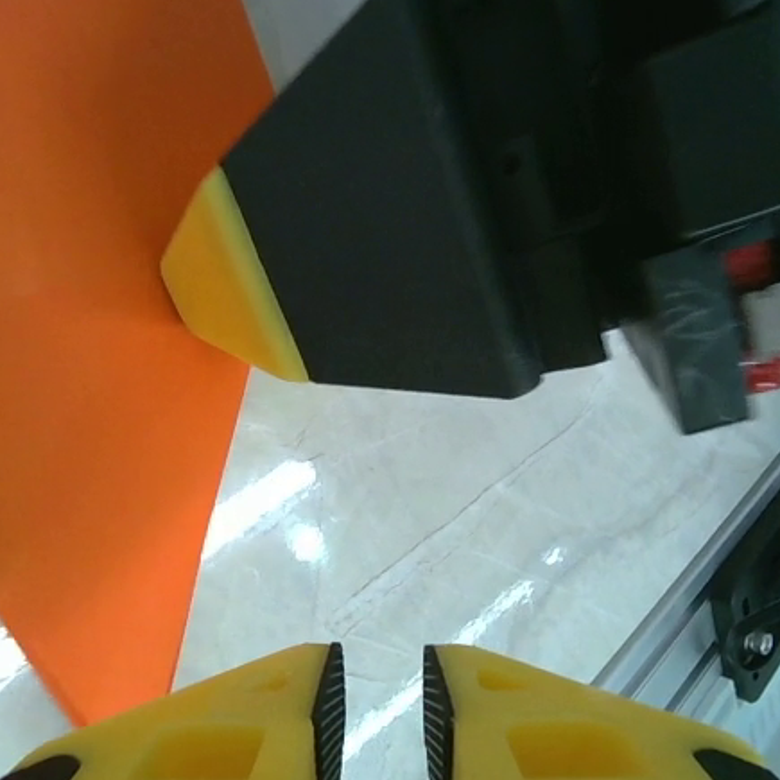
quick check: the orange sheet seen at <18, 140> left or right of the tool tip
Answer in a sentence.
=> Relative to my fingers, the orange sheet seen at <18, 140> is on my left.
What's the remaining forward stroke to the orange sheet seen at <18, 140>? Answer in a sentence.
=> The along-axis distance from the fingertips to the orange sheet seen at <18, 140> works out to 5.9 cm.
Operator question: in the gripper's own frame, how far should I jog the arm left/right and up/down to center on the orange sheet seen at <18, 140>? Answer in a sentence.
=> The sideways and vertical offset from the gripper's axis to the orange sheet seen at <18, 140> is 6.2 cm left and 6.2 cm up.
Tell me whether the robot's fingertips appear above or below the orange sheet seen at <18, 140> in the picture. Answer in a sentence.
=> In the picture, the robot's fingertips are below the orange sheet seen at <18, 140>.
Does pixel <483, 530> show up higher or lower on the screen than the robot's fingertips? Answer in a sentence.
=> In the image, pixel <483, 530> appears higher than the robot's fingertips.
